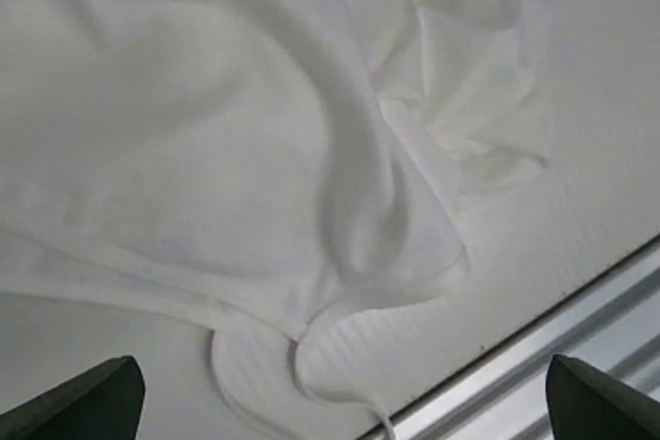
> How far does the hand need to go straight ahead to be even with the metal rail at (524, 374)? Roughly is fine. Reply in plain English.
Around 3 inches forward.
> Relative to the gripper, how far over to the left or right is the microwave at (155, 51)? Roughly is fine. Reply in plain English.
There isn't a microwave in this view.
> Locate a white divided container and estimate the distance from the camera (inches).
I can't see the white divided container here.
